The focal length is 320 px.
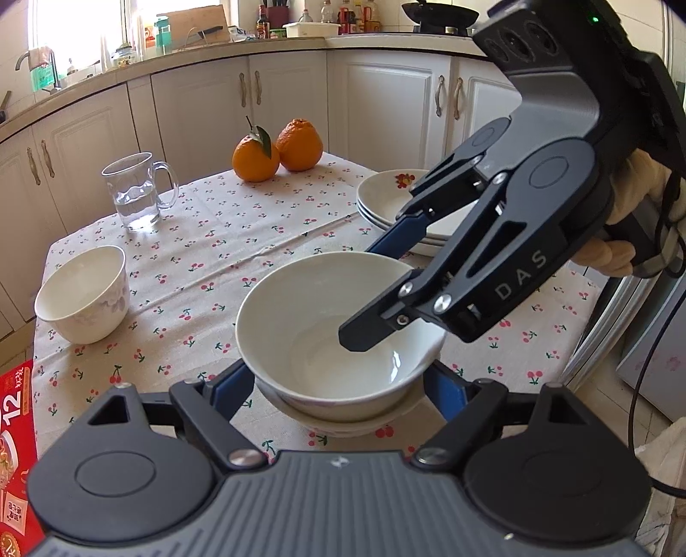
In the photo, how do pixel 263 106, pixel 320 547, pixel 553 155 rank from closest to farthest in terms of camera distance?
pixel 320 547, pixel 553 155, pixel 263 106

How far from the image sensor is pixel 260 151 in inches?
17.76

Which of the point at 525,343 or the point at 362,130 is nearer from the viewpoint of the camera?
the point at 525,343

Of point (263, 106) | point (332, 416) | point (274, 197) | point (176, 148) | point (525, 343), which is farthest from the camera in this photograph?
point (263, 106)

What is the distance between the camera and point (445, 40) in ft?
2.278

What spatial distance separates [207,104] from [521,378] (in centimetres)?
122.7

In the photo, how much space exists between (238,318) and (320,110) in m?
1.392

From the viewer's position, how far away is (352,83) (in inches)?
43.91

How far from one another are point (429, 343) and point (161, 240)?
36.2 centimetres

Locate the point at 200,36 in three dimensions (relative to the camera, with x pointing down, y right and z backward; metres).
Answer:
(-1.173, -0.649, -1.036)

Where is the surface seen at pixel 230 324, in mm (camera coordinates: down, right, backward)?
(31, -93, -260)

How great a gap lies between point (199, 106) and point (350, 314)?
113.4cm

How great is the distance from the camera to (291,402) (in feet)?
0.436

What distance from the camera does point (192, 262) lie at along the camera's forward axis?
329 mm

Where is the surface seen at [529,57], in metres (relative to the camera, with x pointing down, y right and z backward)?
(-0.104, 0.085, -0.096)

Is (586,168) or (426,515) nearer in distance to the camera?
(426,515)

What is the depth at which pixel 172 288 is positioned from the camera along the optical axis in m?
0.295

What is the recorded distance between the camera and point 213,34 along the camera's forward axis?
1.070m

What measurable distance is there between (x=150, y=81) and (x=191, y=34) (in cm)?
53.4

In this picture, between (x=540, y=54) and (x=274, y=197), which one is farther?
(x=274, y=197)

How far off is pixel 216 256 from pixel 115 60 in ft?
4.530

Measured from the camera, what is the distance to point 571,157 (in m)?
0.083

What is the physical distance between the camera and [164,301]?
27.9cm
